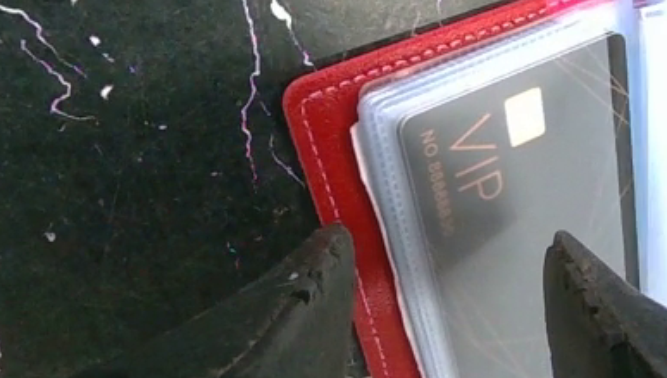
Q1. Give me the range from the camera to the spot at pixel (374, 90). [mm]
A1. 142 mm

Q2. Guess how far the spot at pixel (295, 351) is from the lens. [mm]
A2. 97 mm

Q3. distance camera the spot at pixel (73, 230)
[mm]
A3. 146 mm

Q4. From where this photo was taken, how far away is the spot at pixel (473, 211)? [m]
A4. 0.15 m

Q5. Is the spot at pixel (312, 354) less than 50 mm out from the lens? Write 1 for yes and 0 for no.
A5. 0

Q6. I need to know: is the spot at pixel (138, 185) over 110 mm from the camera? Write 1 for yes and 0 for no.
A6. 1

